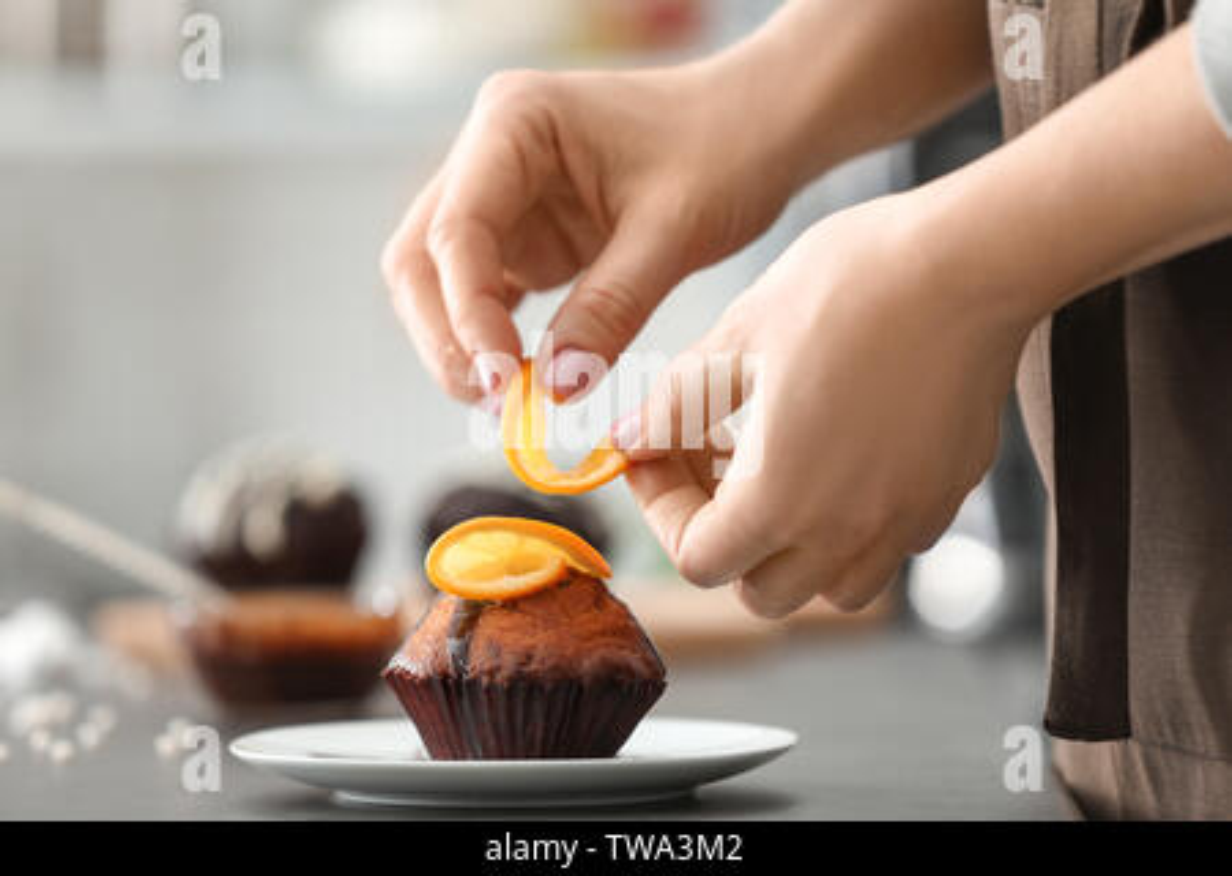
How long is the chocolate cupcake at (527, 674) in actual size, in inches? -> 3.0 inches
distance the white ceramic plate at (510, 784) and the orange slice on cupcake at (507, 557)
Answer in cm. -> 8.6 centimeters
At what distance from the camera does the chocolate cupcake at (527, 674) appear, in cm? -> 79.5 centimeters
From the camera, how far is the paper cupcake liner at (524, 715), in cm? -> 79.7 centimeters
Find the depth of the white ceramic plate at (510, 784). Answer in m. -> 0.745 meters
